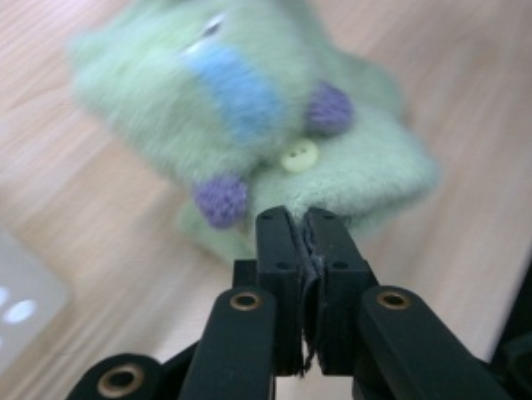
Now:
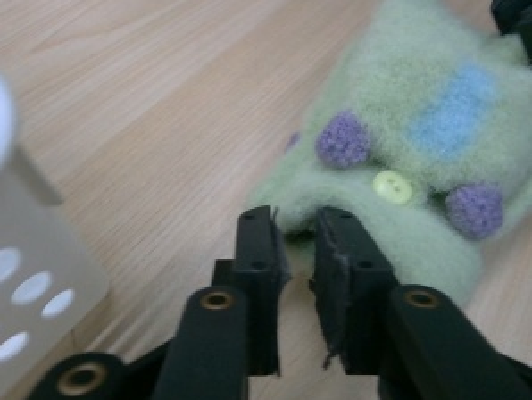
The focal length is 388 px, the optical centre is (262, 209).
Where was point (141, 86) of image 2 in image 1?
[99, 126]
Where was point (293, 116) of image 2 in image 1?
hidden
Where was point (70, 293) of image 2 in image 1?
[30, 303]
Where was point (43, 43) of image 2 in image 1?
[19, 100]
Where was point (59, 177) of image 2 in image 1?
[33, 211]
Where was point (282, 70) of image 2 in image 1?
hidden
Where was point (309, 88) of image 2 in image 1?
hidden
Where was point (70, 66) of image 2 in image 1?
[41, 117]
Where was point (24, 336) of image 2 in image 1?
out of view
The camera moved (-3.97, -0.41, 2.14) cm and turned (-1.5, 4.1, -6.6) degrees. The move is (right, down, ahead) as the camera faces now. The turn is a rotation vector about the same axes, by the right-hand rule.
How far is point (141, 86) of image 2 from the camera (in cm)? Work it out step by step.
In image 1: (99, 126)
Lens distortion: small
Corrected for the turn = (99, 126) rotated by (1.5, -4.1, 6.6) degrees = (76, 92)
Disparity in x = 76 - 141 = -65 px
Pixels from centre = 76 - 262 = -186 px
Depth = (focal length * move right - pixels from centre * move ahead) / disparity = (388 * (-3.97) - (-186) * 2.14) / (-65) = (-1540.36 - (-398.04)) / (-65) = -1142.32 / (-65) = 17.6 cm
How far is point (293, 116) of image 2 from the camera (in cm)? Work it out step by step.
In image 1: hidden, so can't triangulate
Depth by eye ~ 16.7 cm
